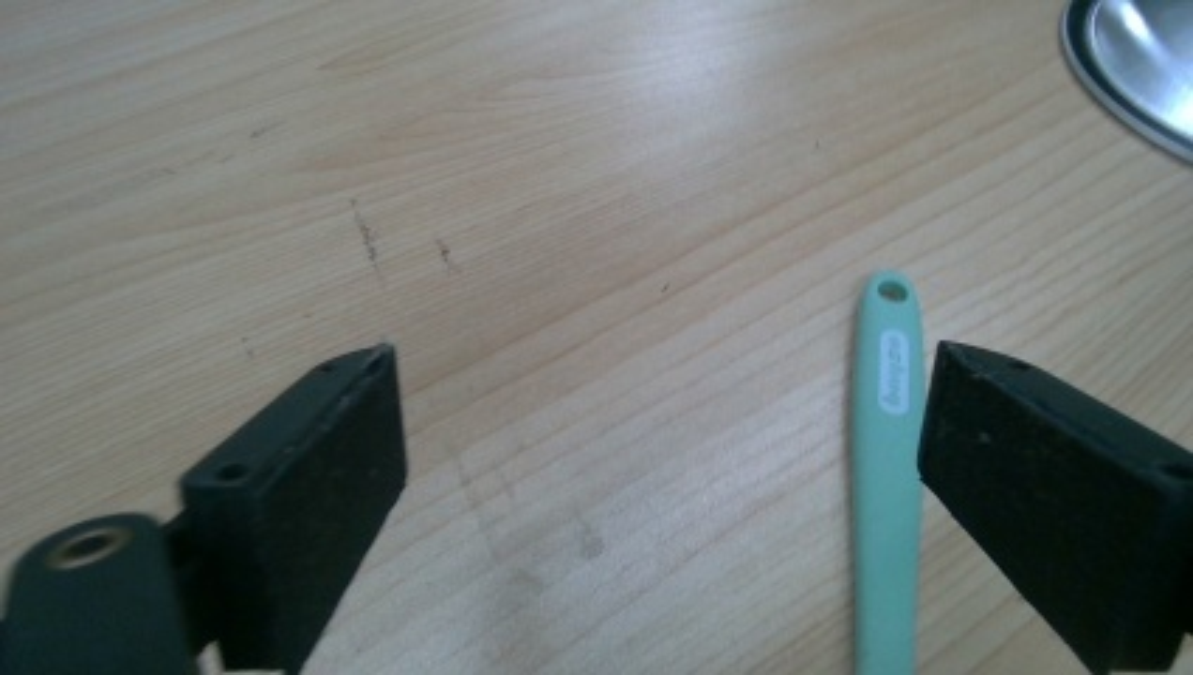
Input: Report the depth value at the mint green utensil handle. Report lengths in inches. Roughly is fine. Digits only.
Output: 6
